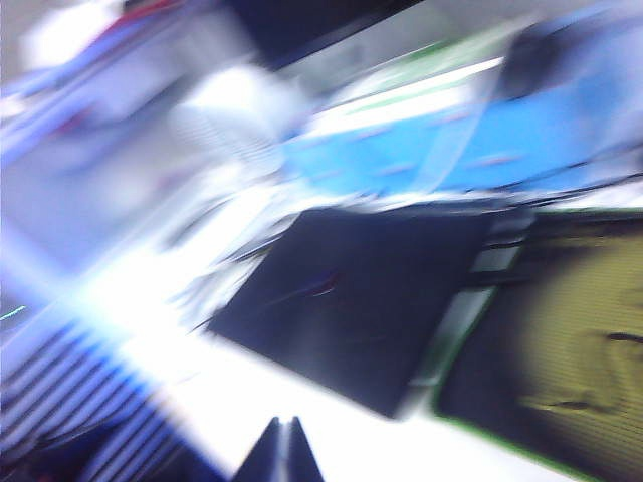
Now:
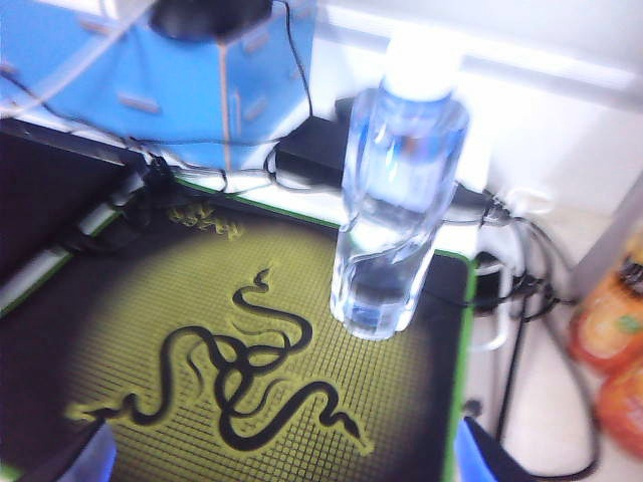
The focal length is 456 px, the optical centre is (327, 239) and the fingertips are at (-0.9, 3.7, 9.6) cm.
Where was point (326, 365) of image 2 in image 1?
out of view
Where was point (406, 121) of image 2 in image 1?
out of view
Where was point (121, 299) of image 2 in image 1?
[537, 316]
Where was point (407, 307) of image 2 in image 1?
out of view
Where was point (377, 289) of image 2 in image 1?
out of view
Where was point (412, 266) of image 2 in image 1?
out of view
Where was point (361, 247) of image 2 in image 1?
out of view
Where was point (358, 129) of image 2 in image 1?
out of view
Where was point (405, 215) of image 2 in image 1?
out of view
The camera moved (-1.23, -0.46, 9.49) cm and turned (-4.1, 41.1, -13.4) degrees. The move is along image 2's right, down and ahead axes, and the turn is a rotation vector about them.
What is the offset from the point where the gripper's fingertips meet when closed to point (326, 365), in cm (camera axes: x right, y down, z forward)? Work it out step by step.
In image 1: out of view, so can't triangulate
Depth by eye ~ 27.8 cm
Right of the camera = (x - centre x) * depth / focal length = (326 - 327) * 27.8 / 456 = -0.1 cm
Down from the camera = (y - centre y) * depth / focal length = (365 - 239) * 27.8 / 456 = 7.7 cm
From the fingertips = (right, down, depth) - fingertips = (-0.1, 7.7, 27.8) - (-0.9, 3.7, 9.6) = (0.8, 4.0, 18.2) cm
Between the fingers? no
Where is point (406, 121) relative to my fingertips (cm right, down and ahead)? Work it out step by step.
In image 1: out of view, so can't triangulate
Depth by eye ~ 20.6 cm
Right of the camera = (x - centre x) * depth / focal length = (406 - 327) * 20.6 / 456 = 3.6 cm
Down from the camera = (y - centre y) * depth / focal length = (121 - 239) * 20.6 / 456 = -5.3 cm
From the fingertips = (right, down, depth) - fingertips = (3.6, -5.3, 20.6) - (-0.9, 3.7, 9.6) = (4.5, -9.0, 11.0) cm
Between the fingers? no
